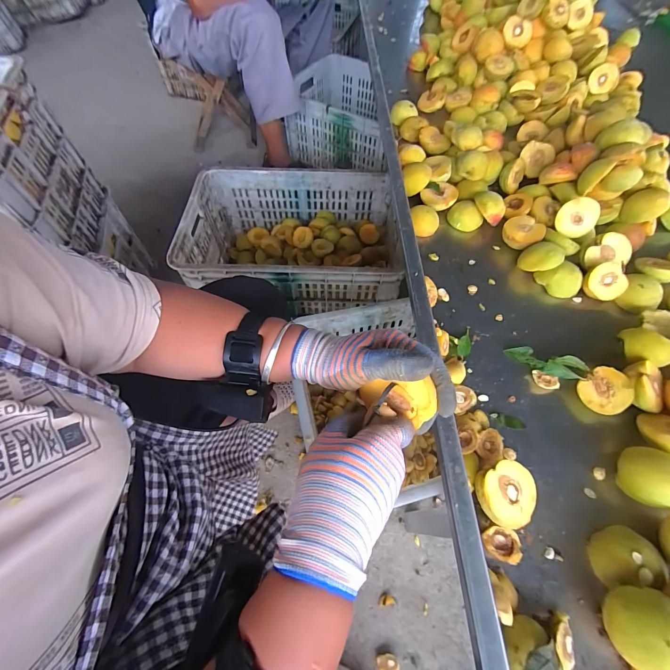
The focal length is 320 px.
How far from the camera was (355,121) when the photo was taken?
1.07 metres

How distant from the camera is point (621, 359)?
427 mm

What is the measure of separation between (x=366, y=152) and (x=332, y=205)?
31.8cm

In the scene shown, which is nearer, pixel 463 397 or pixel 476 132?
pixel 463 397

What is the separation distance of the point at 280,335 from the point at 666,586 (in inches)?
16.86

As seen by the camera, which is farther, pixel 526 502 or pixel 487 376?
pixel 487 376

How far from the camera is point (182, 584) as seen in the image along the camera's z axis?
34.2 cm

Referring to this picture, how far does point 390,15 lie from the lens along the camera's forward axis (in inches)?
48.01

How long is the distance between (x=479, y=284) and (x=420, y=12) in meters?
1.34

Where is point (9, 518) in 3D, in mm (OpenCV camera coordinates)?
(-167, 94, 165)

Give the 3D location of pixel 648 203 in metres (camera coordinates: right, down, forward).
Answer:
(0.515, -0.215, 0.526)

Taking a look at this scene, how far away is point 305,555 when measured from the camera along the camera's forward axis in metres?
0.20

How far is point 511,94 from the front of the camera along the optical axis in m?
0.76

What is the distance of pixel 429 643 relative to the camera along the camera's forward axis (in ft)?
1.99

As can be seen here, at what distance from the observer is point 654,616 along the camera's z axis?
0.27 m

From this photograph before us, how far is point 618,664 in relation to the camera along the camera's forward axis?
29.1cm

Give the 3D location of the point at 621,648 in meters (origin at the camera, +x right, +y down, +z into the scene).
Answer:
(0.253, 0.276, 0.282)

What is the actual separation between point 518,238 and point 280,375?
462mm

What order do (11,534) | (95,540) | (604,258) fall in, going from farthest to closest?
(604,258) → (95,540) → (11,534)

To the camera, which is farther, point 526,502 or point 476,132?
point 476,132

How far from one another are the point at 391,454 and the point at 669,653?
0.911 ft

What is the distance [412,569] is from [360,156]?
124.2 cm

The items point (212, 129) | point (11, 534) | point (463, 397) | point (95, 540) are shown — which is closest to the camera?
point (11, 534)
